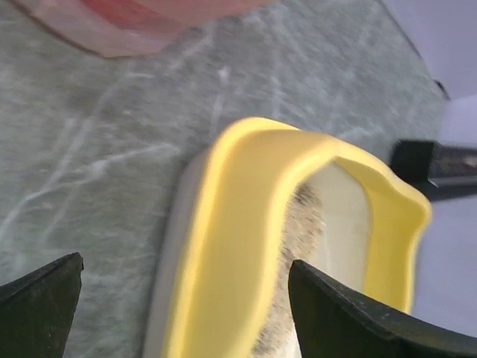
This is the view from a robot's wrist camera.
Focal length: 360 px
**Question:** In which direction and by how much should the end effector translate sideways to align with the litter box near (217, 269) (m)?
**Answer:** Right by 0.019 meters.

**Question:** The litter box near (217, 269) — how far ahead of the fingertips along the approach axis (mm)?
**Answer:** 67 millimeters.

